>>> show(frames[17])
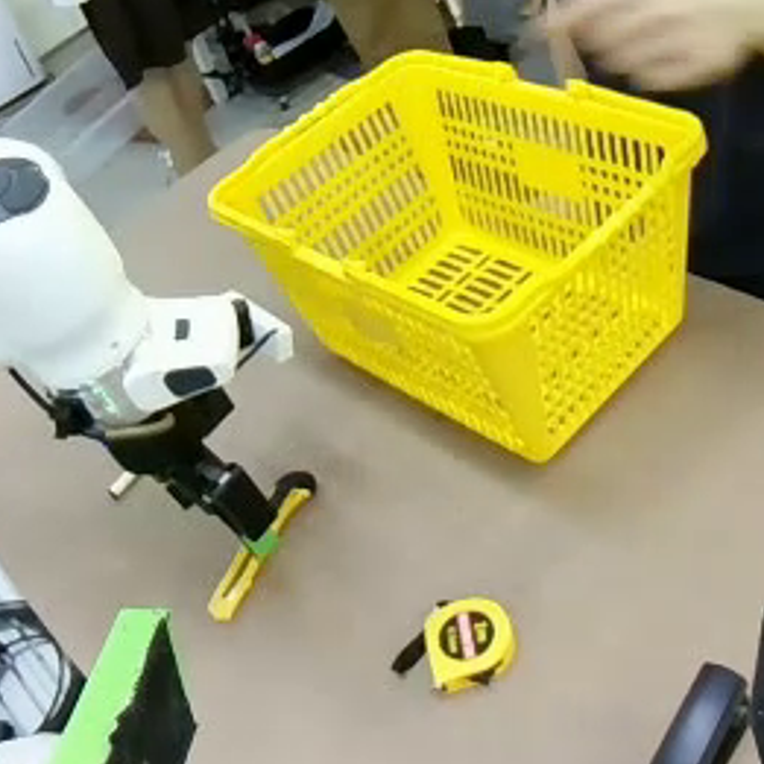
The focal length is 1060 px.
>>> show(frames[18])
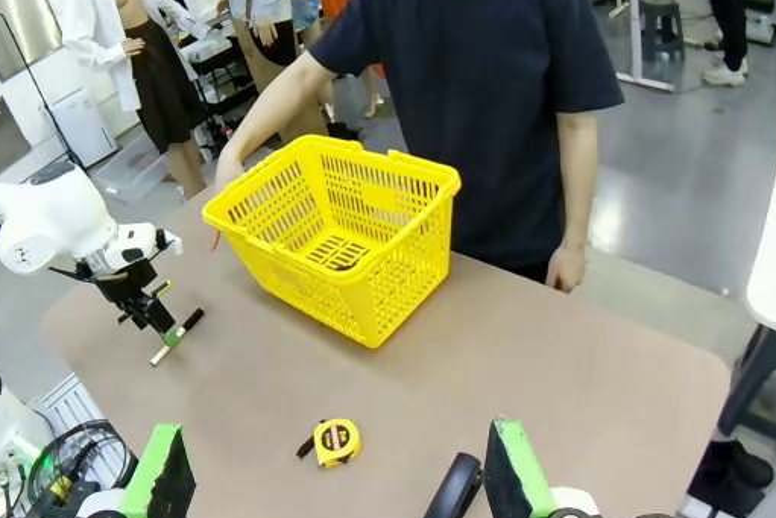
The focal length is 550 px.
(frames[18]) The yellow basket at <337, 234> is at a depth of 103.1 cm.
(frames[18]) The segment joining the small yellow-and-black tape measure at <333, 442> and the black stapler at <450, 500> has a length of 18.5 cm.
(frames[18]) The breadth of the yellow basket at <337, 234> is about 37.2 cm.
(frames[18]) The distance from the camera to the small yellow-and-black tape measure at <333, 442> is 68.4 cm.
